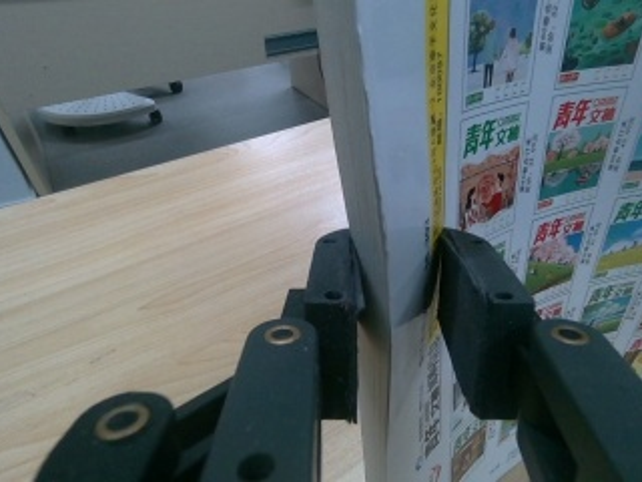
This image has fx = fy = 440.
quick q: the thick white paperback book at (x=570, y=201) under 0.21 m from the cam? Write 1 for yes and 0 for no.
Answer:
1
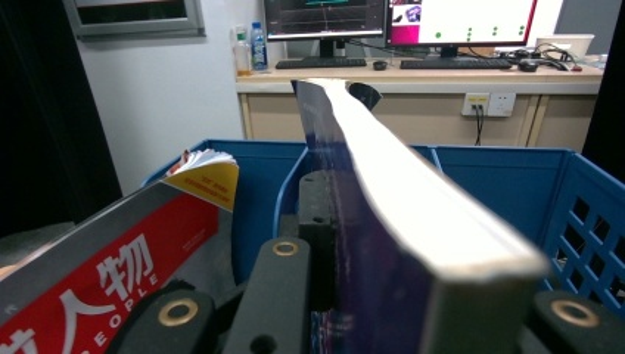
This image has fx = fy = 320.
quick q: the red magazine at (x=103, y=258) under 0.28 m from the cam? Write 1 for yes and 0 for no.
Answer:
1
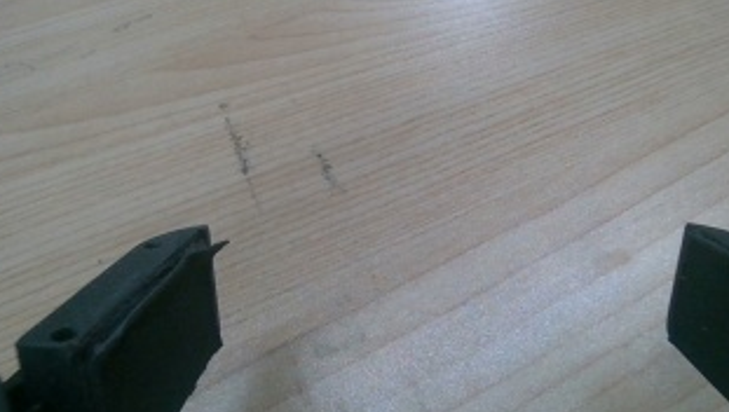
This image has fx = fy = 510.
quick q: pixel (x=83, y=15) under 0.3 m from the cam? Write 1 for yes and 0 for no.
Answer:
1
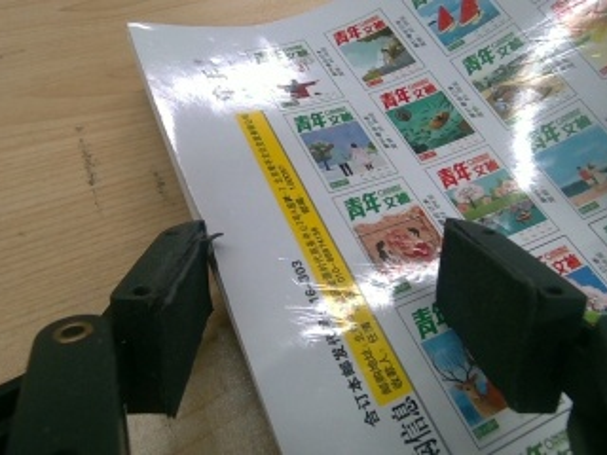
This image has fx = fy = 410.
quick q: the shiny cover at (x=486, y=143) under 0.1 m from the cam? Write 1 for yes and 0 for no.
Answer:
0
